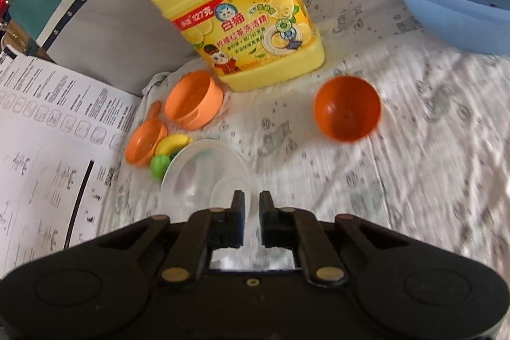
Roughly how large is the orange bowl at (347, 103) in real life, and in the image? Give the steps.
True size: about 6.5 cm
Opposite edges: (347, 75), (347, 142)
Apparent size = 142 - 75 = 67 px
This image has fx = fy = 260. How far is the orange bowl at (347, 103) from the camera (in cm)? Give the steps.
Distance = focal length * true size / apparent size = 260 * 6.5 / 67 = 25.2 cm
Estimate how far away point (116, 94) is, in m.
0.61
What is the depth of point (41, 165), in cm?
42.7
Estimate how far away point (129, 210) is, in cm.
38.7
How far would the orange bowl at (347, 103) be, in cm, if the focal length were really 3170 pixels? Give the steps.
Distance = focal length * true size / apparent size = 3170 * 6.5 / 67 = 307.5 cm
